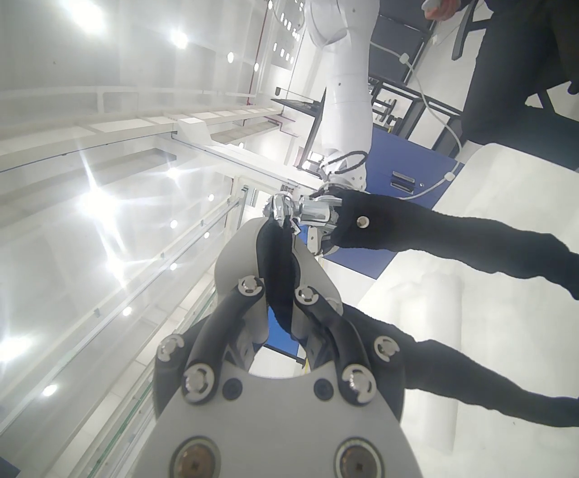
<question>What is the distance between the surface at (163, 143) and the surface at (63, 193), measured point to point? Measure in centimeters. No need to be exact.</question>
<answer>151</answer>
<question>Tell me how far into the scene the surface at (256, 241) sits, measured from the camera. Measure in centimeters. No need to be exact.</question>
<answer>11</answer>
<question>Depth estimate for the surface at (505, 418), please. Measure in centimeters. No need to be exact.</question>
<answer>23</answer>
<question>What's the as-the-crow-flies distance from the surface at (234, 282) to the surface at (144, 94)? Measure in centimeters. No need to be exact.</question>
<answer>382</answer>
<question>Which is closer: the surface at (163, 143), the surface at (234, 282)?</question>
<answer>surface at (234, 282)</answer>
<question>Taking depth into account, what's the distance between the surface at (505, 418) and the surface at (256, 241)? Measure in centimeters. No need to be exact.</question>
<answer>36</answer>
